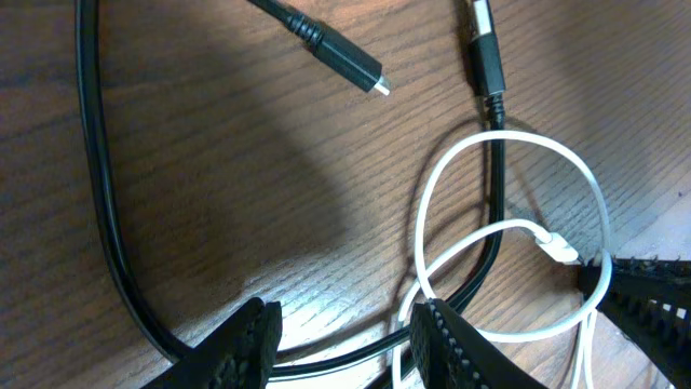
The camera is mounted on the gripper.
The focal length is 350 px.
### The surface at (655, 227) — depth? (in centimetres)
Close to 21.7 centimetres.

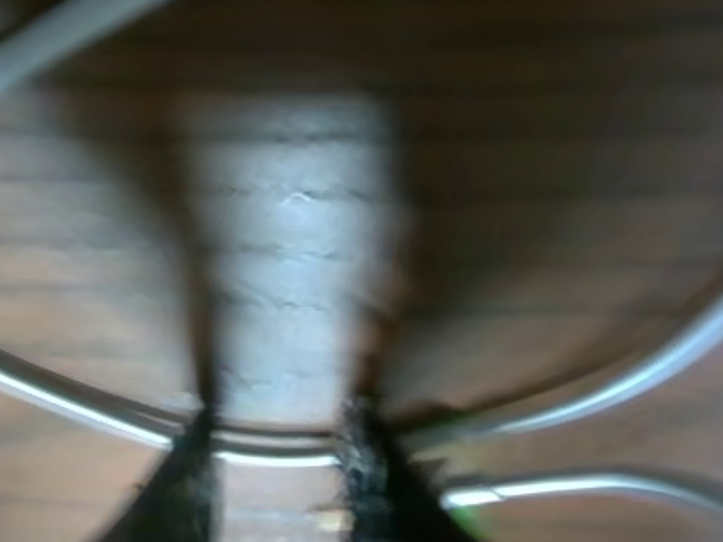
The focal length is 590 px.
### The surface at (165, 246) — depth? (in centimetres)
Close to 6.3 centimetres.

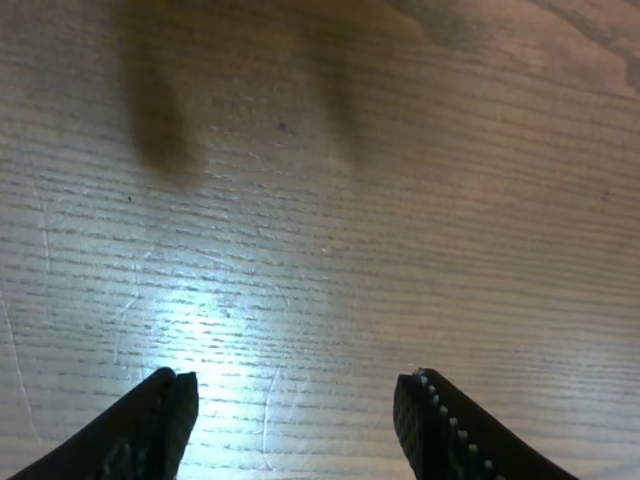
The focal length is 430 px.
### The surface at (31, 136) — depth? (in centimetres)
Close to 11.6 centimetres.

